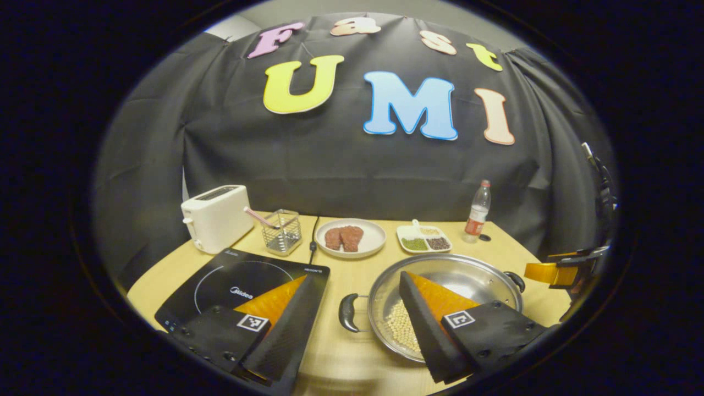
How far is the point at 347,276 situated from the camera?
1.211 ft

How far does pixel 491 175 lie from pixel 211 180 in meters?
1.32

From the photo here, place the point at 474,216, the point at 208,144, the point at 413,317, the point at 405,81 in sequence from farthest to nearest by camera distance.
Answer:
the point at 208,144, the point at 405,81, the point at 474,216, the point at 413,317

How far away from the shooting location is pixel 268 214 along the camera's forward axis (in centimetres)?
71.8

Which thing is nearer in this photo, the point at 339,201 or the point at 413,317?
the point at 413,317

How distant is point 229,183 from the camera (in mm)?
698

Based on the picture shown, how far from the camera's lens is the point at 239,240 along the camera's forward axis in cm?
49.1

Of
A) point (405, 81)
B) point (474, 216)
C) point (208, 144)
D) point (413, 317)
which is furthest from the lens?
point (208, 144)

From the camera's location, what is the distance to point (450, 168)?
0.58 metres

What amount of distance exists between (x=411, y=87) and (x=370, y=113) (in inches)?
8.50

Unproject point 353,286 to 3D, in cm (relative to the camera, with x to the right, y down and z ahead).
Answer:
(0.3, 21.3, 33.6)

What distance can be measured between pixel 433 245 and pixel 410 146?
0.39 meters

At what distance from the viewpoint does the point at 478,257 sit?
385 mm

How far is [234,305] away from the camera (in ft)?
0.60

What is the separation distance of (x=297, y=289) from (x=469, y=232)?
540mm

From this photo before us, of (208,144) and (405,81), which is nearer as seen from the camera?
(405,81)

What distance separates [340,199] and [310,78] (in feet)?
1.91

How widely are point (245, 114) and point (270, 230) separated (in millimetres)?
587

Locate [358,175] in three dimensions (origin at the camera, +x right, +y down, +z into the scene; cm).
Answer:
(2.5, -10.0, 64.3)

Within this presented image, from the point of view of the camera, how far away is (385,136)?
586 millimetres

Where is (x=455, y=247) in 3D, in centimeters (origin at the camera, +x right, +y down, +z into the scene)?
(31.4, 16.5, 45.2)

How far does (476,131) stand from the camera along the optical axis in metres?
0.52

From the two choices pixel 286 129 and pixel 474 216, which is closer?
pixel 474 216
